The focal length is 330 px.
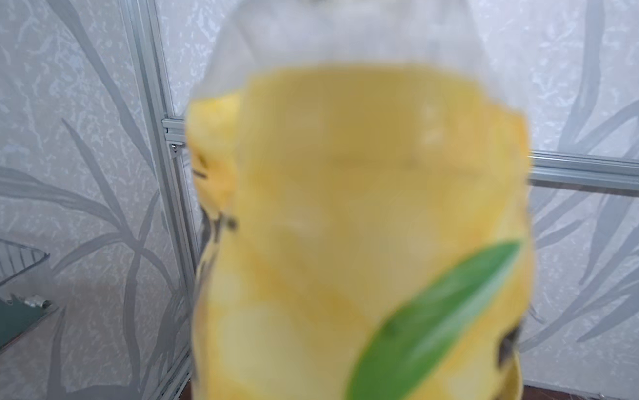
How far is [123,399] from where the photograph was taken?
1.695 feet

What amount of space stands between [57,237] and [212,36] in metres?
0.32

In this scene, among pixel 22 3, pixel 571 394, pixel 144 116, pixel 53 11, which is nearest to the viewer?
pixel 22 3

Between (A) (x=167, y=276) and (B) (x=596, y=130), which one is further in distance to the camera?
(A) (x=167, y=276)

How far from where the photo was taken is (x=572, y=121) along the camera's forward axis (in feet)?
1.45

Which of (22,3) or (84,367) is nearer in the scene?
(22,3)

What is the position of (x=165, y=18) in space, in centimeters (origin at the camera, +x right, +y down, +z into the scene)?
(-22.3, -24.0, 49.4)

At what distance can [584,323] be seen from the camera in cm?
54.5

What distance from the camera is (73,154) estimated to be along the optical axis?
0.41m

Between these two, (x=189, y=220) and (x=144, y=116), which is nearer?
(x=144, y=116)

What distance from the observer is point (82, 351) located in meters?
0.44

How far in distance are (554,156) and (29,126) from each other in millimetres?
626

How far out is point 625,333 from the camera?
0.54 metres

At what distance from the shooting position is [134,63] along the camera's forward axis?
495 millimetres

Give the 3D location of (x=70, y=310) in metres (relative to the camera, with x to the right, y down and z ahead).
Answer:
(-0.331, 0.139, 0.420)

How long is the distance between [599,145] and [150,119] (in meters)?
0.64

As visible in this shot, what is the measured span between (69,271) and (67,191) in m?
0.10

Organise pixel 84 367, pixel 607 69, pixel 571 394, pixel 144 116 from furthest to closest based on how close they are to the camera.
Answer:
pixel 571 394
pixel 144 116
pixel 84 367
pixel 607 69

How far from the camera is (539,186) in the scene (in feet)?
1.58

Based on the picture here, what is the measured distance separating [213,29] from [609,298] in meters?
0.72

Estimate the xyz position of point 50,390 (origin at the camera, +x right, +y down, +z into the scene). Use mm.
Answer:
(-346, 229, 397)

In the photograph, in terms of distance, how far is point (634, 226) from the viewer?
1.558ft

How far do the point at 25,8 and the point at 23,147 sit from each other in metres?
0.13
